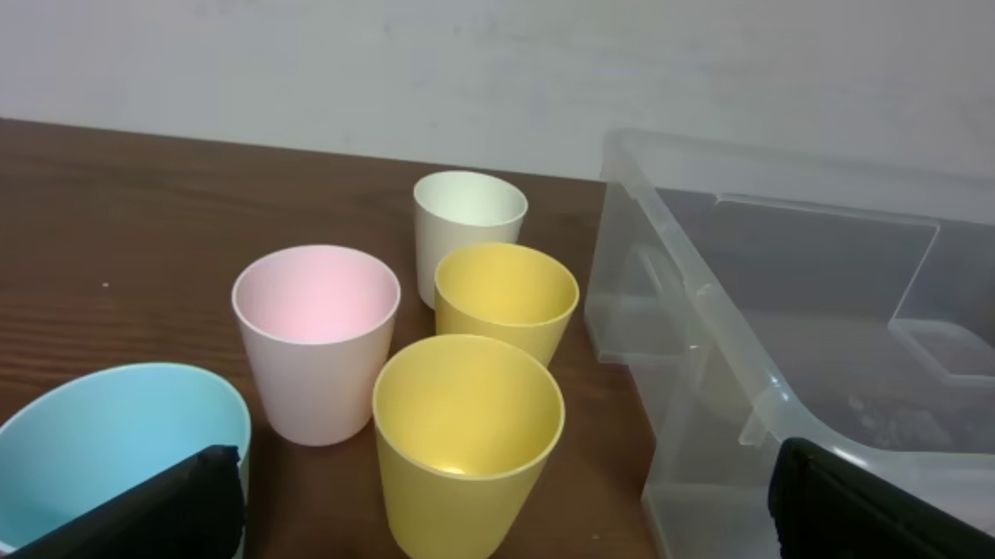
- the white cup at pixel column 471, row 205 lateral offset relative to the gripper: left: 2 cm
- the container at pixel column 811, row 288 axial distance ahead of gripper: 33 cm
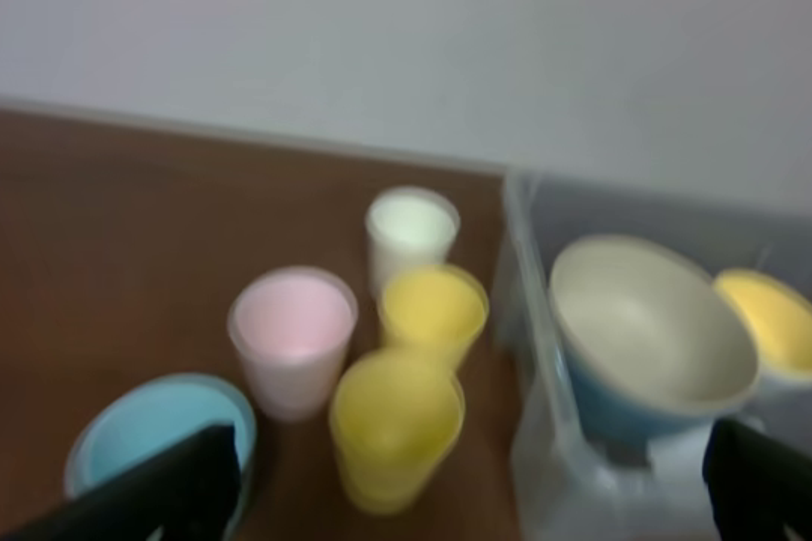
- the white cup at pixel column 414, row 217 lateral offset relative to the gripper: left: 4 cm
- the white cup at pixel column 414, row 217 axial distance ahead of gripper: 35 cm
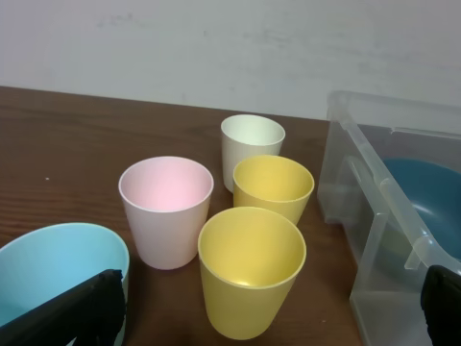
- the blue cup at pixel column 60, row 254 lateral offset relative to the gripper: left: 14 cm
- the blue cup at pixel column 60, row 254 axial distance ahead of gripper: 9 cm
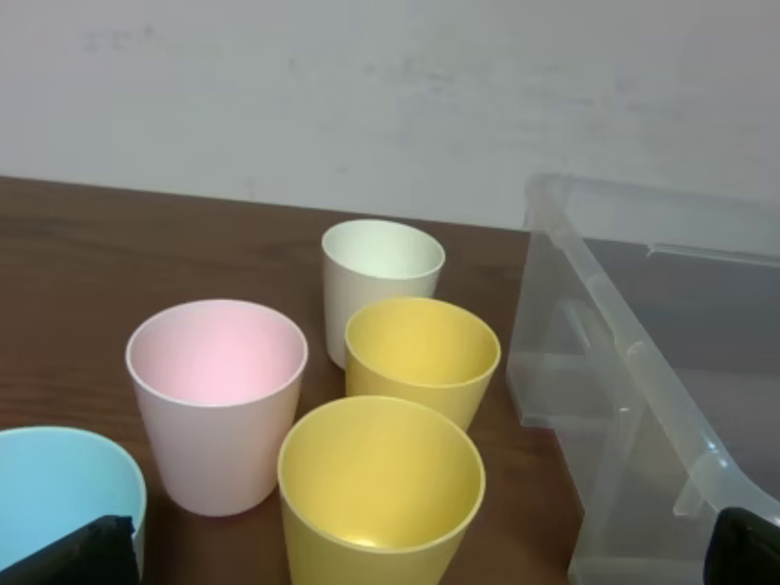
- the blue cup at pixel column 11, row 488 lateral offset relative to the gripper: left: 14 cm
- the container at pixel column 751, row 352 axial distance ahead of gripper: 33 cm
